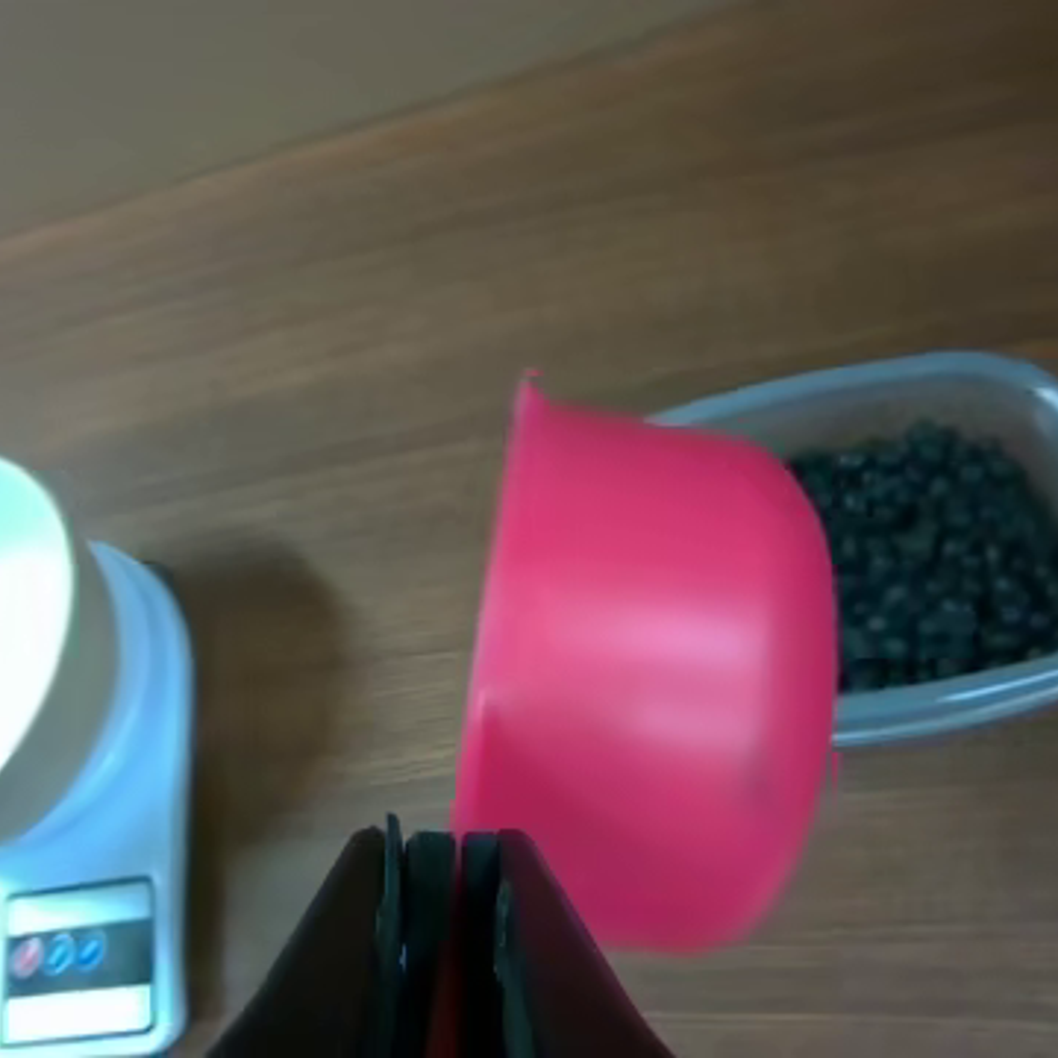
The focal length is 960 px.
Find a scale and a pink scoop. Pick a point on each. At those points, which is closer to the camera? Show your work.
Scale: pixel (7, 941), depth ≈ 37.3 cm
Pink scoop: pixel (648, 724), depth ≈ 11.0 cm
Depths: 11.0 < 37.3
Closer: pink scoop
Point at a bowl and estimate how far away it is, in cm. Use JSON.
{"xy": [988, 395], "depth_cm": 31.4}
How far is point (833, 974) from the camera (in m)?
0.309
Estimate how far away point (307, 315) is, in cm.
50.3
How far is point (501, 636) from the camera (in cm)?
11.5
